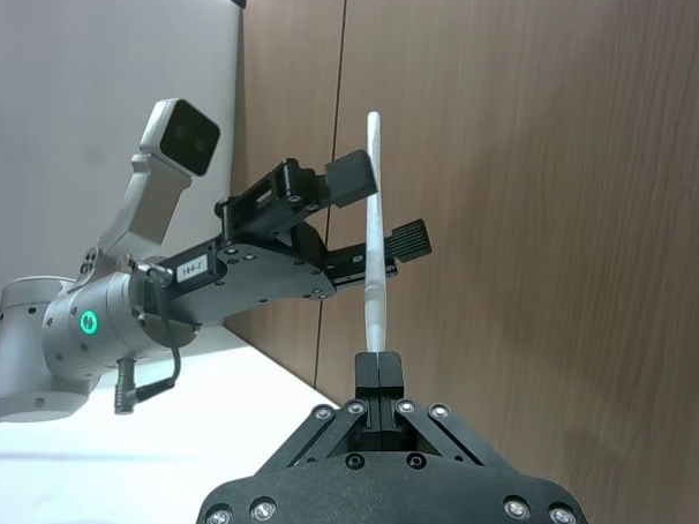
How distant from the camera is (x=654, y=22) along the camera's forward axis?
353 mm

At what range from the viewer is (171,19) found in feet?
2.817

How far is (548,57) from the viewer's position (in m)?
0.421

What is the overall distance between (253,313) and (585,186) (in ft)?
2.233

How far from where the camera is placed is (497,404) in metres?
0.476

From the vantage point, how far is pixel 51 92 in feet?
2.517

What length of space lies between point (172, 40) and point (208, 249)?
78.8 centimetres

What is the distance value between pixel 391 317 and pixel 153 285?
0.387m

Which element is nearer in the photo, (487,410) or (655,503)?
(655,503)

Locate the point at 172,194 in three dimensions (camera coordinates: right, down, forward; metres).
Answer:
(-0.111, -0.042, 0.283)

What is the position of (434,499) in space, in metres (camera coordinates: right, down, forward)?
(0.019, 0.054, 0.103)

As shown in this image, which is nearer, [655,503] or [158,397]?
[655,503]

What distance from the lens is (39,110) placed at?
0.762m

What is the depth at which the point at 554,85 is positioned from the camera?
0.417 metres

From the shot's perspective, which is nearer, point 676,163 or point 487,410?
point 676,163

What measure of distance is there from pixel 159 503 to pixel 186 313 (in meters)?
0.275

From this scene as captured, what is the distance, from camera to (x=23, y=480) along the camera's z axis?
1.471 feet

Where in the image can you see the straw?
(371, 224)
